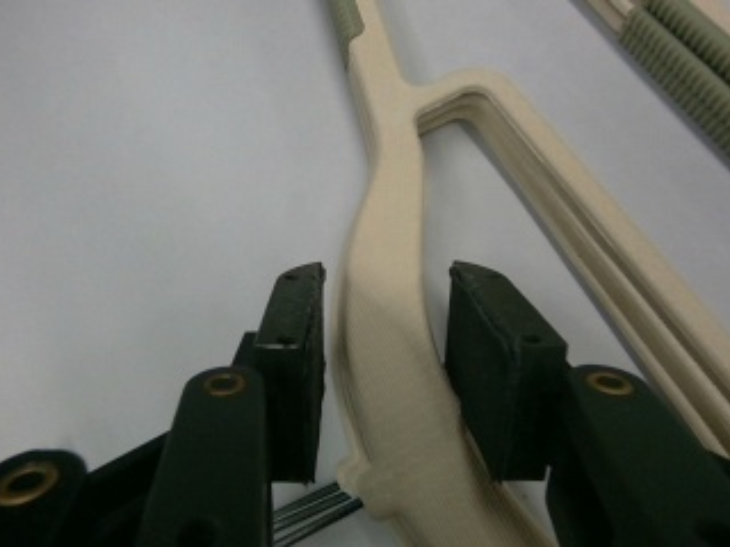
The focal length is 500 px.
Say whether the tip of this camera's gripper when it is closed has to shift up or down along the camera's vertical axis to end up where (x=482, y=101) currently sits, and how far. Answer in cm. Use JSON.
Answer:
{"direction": "up", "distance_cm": 5.1}

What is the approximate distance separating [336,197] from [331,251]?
1.6 cm

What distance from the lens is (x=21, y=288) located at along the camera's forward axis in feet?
0.423

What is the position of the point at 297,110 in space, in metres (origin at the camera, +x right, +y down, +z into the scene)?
(-0.020, -0.048, 0.144)

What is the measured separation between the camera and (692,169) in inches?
4.94

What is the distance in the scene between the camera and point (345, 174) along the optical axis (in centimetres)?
13.3

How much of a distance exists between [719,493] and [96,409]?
0.118m

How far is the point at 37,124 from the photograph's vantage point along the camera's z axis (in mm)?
152

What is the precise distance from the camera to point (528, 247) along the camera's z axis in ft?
0.398

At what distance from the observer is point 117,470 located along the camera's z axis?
5.9 centimetres

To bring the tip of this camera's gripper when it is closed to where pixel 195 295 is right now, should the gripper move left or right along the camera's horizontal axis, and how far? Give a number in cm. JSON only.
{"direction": "left", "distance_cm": 4.7}

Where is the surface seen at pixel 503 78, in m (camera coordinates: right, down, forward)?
(0.036, -0.050, 0.129)

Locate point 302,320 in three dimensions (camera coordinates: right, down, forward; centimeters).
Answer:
(-1.0, 0.7, 7.5)

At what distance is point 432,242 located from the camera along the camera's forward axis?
125 mm

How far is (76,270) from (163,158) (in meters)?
0.039

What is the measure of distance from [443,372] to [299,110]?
0.091 m

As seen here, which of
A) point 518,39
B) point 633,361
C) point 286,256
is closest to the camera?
point 633,361

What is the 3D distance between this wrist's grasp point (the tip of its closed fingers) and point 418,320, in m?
0.023

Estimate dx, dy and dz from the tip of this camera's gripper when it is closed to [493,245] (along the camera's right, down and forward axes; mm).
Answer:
(27, -13, 10)

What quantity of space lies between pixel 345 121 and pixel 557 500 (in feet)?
0.354

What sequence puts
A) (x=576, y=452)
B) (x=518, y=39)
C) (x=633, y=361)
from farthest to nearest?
(x=518, y=39) → (x=633, y=361) → (x=576, y=452)

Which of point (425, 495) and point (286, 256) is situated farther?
point (286, 256)

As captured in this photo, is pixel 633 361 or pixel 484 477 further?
pixel 633 361

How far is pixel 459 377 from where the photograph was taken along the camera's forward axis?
0.286 feet

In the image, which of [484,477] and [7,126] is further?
[7,126]

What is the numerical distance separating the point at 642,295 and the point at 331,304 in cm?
6.4

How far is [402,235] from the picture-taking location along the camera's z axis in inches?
3.80
